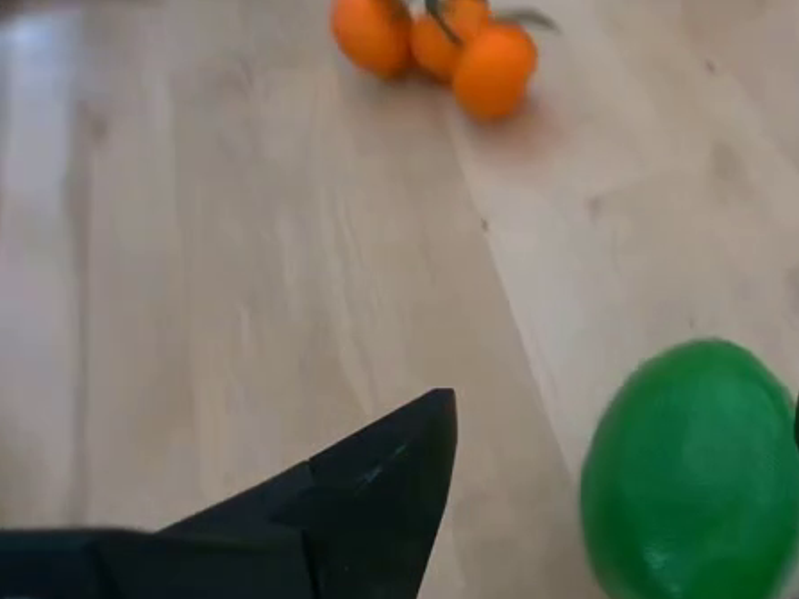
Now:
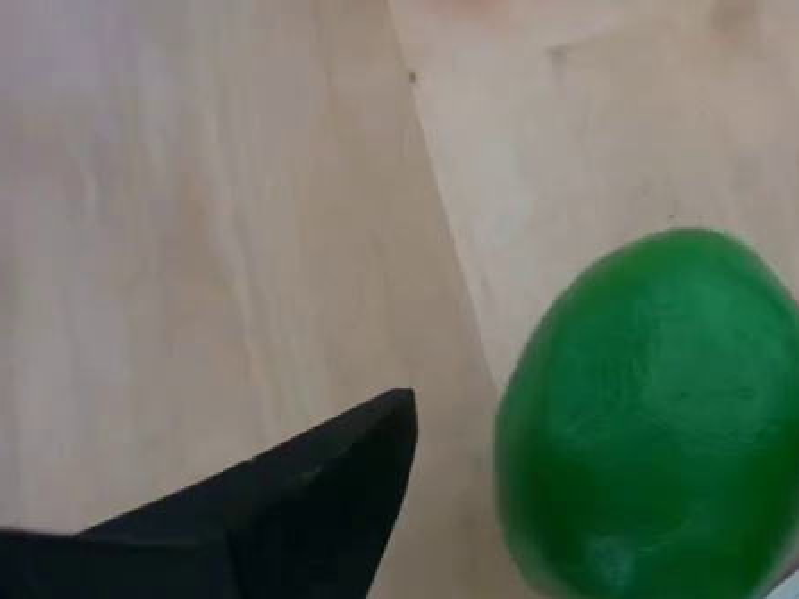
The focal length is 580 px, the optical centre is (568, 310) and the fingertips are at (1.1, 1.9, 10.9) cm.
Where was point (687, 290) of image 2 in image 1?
[707, 385]
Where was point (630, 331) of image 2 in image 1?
[673, 418]
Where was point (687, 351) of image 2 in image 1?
[712, 429]
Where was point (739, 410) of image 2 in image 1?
[749, 468]
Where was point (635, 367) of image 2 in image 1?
[678, 442]
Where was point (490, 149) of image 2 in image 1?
[548, 279]
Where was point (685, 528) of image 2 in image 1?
[720, 547]
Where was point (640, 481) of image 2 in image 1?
[687, 516]
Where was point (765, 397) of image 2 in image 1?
[768, 459]
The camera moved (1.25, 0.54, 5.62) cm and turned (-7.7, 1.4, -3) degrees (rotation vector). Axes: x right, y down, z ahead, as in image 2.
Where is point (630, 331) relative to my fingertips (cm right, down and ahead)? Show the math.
Same point in image 1: (673, 418)
Lens distortion: small
Corrected for the turn = (673, 418) rotated by (7.7, -1.4, 3) degrees = (653, 343)
Shift in x = 653 - 630 = 23 px
Pixels from centre = 653 - 568 = 85 px
Depth = (focal length * move right - pixels from centre * move ahead) / shift = (580 * 1.25 - 85 * 5.62) / 23 = (725 - 477.7) / 23 = 247.3 / 23 = 10.8 cm
Right of the camera = (x - centre x) * depth / focal length = (630 - 568) * 10.8 / 580 = 1.2 cm
Down from the camera = (y - centre y) * depth / focal length = (331 - 310) * 10.8 / 580 = 0.4 cm
Offset = (right, down, depth) - fingertips = (1.2, 0.4, 10.8) - (1.1, 1.9, 10.9) = (0.1, -1.5, -0.1) cm
If I closed now, would that point be between the fingertips? maybe
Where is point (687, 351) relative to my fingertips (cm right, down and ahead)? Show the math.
Same point in image 1: (712, 429)
Lens distortion: small
Corrected for the turn = (712, 429) rotated by (7.7, -1.4, 3) degrees = (690, 356)
Shift in y = 356 - 351 = 5 px, too small to triangulate
Depth ≈ 10.8 cm
Right of the camera = (x - centre x) * depth / focal length = (687 - 568) * 10.8 / 580 = 2.2 cm
Down from the camera = (y - centre y) * depth / focal length = (351 - 310) * 10.8 / 580 = 0.8 cm
Offset = (right, down, depth) - fingertips = (2.2, 0.8, 10.8) - (1.1, 1.9, 10.9) = (1.1, -1.1, -0.1) cm
If I closed now, would that point be between the fingertips? maybe
